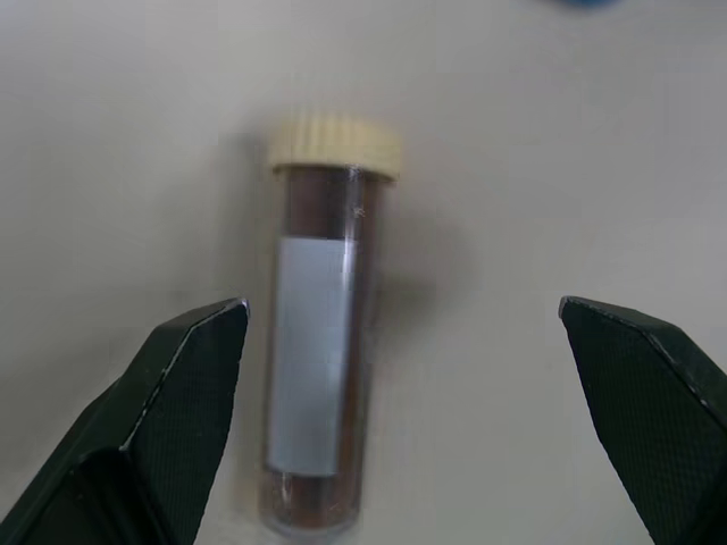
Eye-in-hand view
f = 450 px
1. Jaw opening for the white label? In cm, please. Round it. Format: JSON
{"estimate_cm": 2}
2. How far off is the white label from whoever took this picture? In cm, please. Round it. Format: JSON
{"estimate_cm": 12}
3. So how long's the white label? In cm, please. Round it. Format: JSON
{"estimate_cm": 6}
